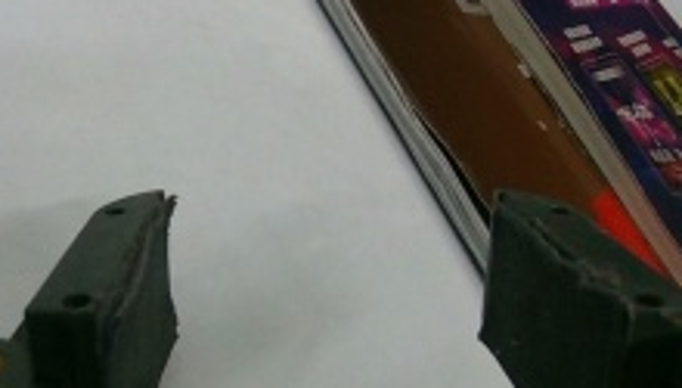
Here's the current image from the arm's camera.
1. Judge whether the spot at (268,364) lies more than 70mm away from the camera.
Yes
2. What is the direct line distance between the spot at (268,364) and the spot at (7,318)? Report lengths in mm.
47mm
3. What's the distance to the spot at (7,318) from the camera position? Report lengths in mm.
103mm
